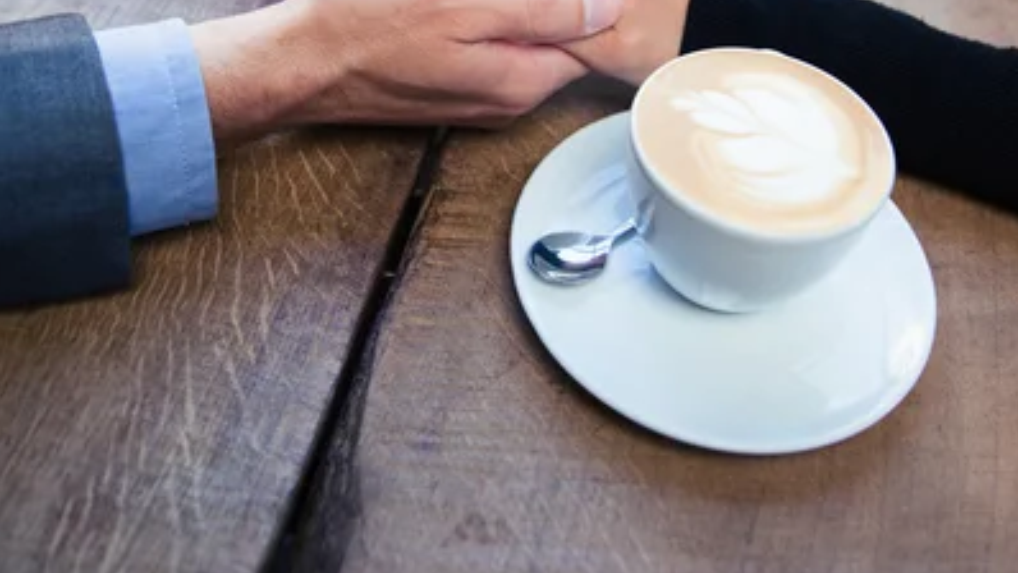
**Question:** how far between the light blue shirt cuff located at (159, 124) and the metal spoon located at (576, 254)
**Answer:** Close to 0.165 m.

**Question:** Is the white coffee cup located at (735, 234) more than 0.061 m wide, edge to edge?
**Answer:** Yes

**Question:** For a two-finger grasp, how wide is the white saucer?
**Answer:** Just about 0.150 m.

